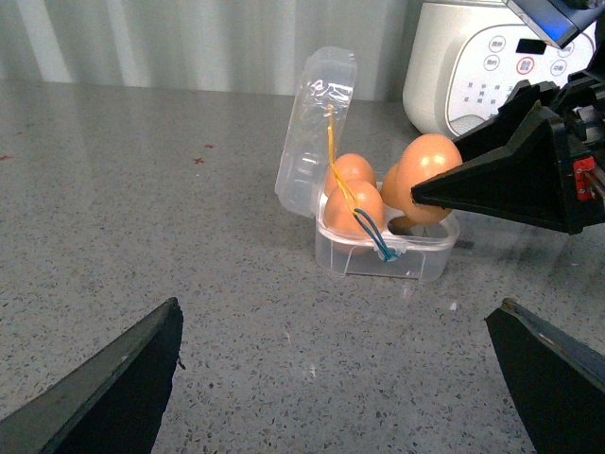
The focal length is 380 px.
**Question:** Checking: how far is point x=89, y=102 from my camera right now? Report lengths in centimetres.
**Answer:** 62.9 centimeters

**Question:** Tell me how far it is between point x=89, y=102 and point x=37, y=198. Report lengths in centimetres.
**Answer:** 36.0 centimeters

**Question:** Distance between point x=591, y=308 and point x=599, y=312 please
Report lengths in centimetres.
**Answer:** 0.5 centimeters

